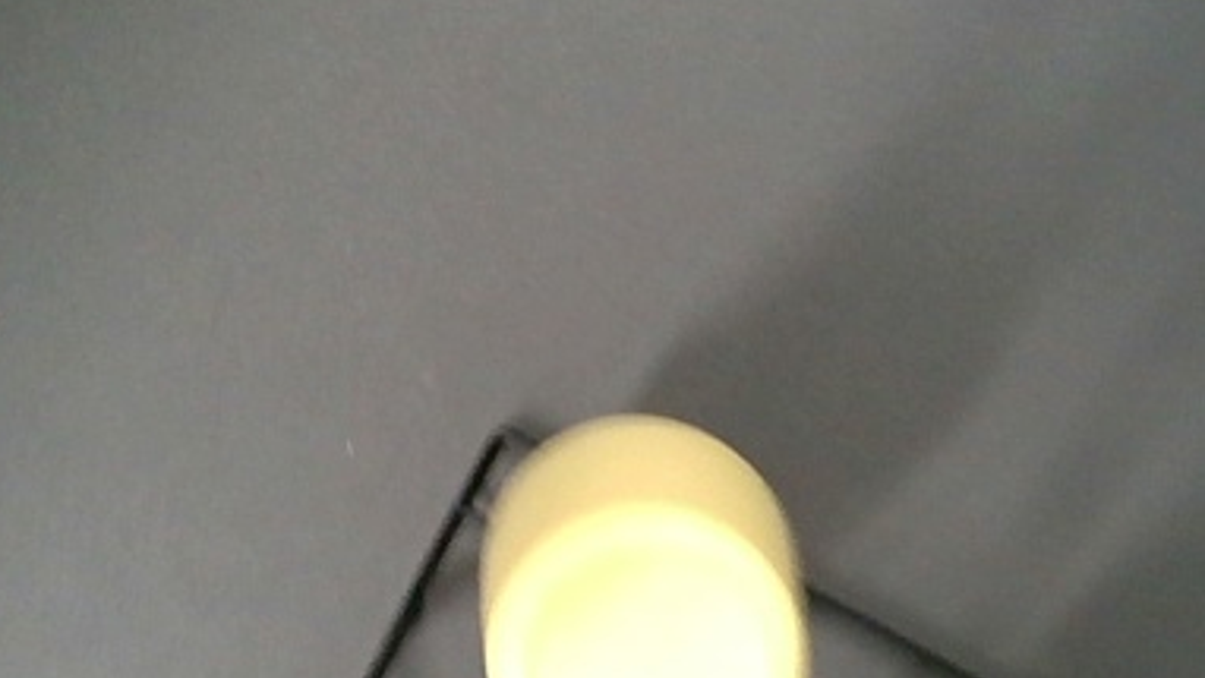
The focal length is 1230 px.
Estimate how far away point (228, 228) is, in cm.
35.2
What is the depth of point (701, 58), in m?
0.347
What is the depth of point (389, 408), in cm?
36.1
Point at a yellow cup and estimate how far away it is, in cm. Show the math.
Position in the image: (645, 572)
Opposite edges: (484, 621), (805, 621)
Span in the image = 805 - 484 = 321 px
Actual span: about 5.7 cm
Depth = focal length * actual span / span in the image = 1230 * 5.7 / 321 = 21.8 cm
